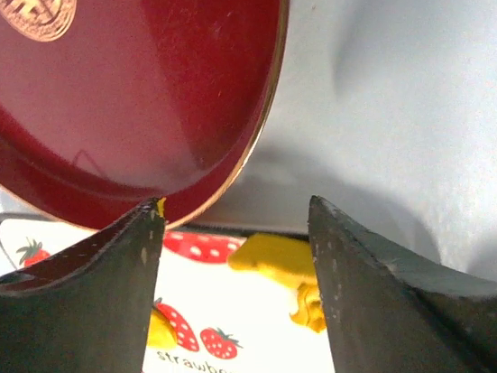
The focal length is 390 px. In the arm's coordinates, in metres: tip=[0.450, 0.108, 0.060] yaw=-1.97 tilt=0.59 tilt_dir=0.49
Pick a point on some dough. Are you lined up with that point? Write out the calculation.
Dough: at (275, 257)
Going straight down, the gripper lands at: (280, 153)
Offset right in the image ≈ 0.012 m
Offset up in the image ≈ -0.038 m
Image right, in the arm's axes = (cos(yaw), sin(yaw)) = (cos(-1.97), sin(-1.97)) = (-0.389, -0.921)
Image up, in the arm's axes = (-sin(yaw), cos(yaw)) = (0.921, -0.389)
Move = offset right × image right + offset up × image up = 0.012 × (-0.389, -0.921) + (-0.038) × (0.921, -0.389) = (-0.040, 0.004) m
New position = tip + move = (0.450, 0.108) + (-0.040, 0.004) = (0.410, 0.112) m
Distance to move = √((-0.040)² + 0.004²) = 0.040 m
Lined up (within 0.02 m)? 0.040 ≥ 0.02, so no
